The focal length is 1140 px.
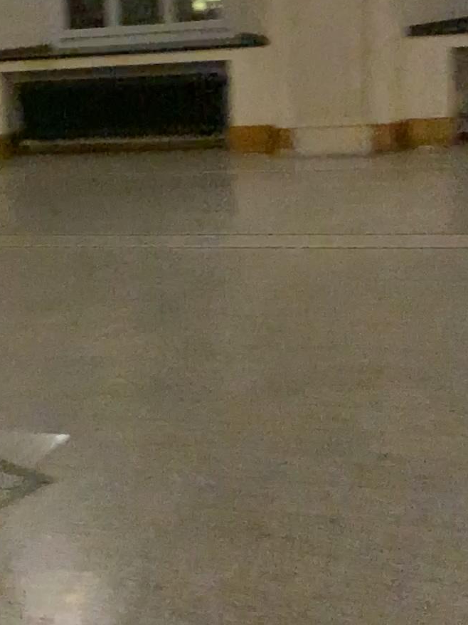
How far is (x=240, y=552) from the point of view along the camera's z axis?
287 cm

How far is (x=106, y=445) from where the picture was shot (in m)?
3.56

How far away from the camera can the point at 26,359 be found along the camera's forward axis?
440 centimetres

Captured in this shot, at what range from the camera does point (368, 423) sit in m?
3.64

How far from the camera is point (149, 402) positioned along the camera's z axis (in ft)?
12.8

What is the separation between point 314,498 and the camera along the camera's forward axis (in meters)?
3.14
